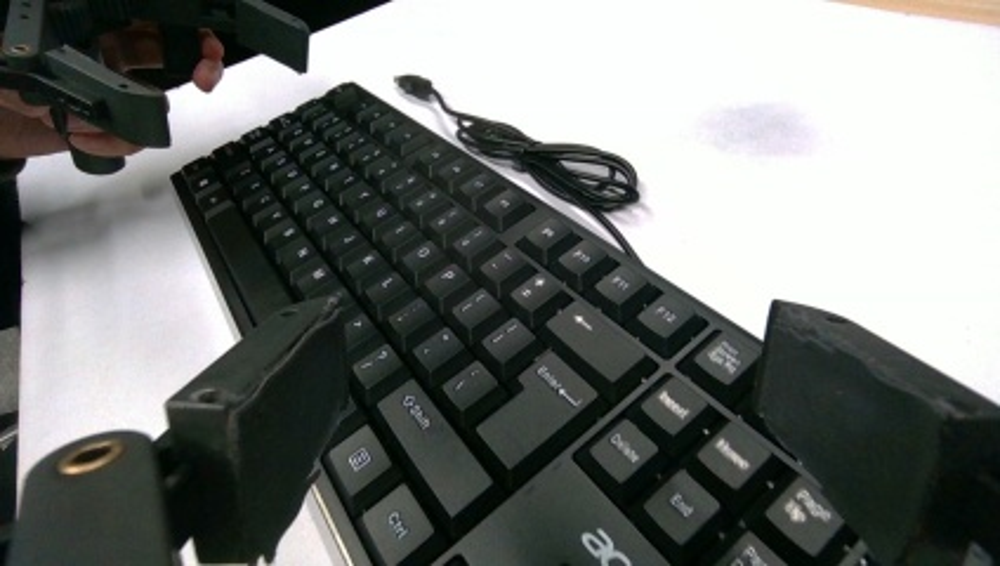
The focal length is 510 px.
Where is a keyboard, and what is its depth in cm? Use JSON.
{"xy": [550, 439], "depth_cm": 14.1}
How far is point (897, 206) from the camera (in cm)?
20.1
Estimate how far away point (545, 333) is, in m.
0.167
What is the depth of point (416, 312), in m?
0.183
